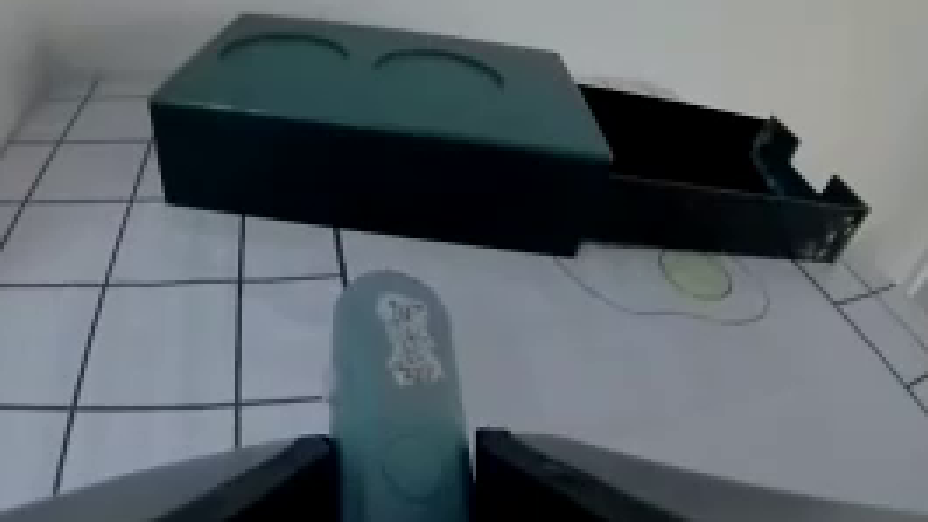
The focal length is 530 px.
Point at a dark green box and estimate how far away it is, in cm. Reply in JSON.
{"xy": [404, 134], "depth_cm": 25.4}
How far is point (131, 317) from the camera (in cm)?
22.4
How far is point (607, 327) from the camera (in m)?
0.25
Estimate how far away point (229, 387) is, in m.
0.20
